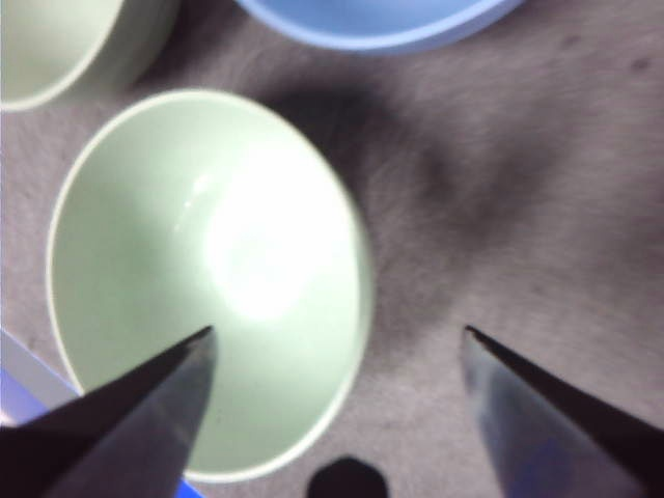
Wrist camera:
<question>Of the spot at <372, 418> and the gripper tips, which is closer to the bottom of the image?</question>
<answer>the spot at <372, 418></answer>
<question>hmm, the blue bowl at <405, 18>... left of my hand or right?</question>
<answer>right</answer>
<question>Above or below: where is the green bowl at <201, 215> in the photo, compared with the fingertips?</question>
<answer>above</answer>
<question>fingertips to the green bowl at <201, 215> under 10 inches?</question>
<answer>yes</answer>
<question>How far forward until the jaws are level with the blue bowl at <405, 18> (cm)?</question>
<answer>8.9</answer>
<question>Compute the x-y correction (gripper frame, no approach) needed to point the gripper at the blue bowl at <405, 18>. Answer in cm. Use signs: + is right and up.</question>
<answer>2.6, 9.0</answer>
